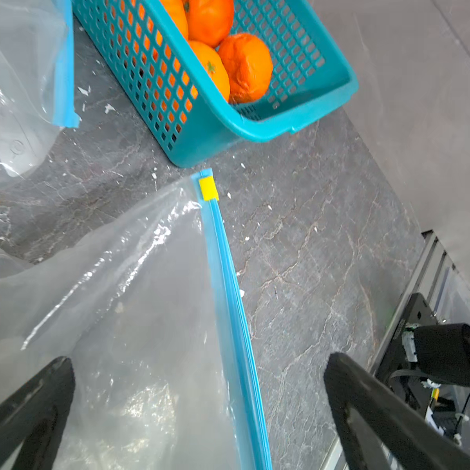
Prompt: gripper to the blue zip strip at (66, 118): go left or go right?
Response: left

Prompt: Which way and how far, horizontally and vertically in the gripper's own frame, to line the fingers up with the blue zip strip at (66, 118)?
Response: left by 8.4cm, up by 7.0cm

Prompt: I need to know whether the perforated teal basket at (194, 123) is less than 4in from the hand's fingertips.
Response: no

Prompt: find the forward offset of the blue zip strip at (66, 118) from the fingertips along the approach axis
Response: approximately 11.4cm

